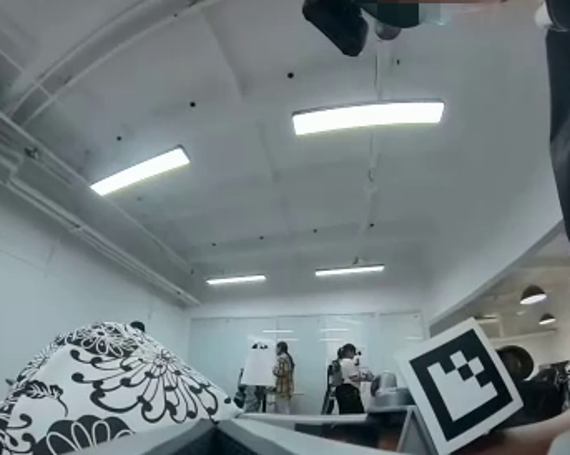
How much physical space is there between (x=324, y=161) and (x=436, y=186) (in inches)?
76.69

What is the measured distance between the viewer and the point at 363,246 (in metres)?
5.491

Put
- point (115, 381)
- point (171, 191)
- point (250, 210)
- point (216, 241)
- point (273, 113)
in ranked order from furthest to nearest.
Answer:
point (216, 241) → point (250, 210) → point (171, 191) → point (273, 113) → point (115, 381)

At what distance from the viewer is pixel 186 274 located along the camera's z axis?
5.800m

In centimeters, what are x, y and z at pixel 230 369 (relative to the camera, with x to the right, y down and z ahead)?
(-108.2, 304.1, 470.4)

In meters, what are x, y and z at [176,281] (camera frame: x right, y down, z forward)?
(-2.489, 1.193, 5.352)

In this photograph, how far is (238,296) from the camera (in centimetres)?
574.8

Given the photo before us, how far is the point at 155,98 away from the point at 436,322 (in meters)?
5.813

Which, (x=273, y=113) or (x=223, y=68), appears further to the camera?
(x=273, y=113)

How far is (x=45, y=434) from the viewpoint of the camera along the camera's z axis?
0.220 ft

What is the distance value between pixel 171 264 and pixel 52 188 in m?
3.149

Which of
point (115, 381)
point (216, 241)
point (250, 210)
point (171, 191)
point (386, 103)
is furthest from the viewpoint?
point (216, 241)

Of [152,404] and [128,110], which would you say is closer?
[152,404]

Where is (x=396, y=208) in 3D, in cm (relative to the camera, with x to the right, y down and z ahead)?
(197.2, -38.7, 461.5)

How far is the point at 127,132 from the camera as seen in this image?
2719 millimetres

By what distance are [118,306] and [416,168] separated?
529.9cm

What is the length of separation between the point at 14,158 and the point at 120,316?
120.02 inches

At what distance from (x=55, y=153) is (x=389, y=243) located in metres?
6.078

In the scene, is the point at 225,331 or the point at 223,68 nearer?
the point at 223,68

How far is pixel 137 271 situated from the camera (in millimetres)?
3963

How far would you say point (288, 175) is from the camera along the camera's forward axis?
3.821m

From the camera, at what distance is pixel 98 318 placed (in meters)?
3.072

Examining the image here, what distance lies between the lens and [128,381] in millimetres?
141
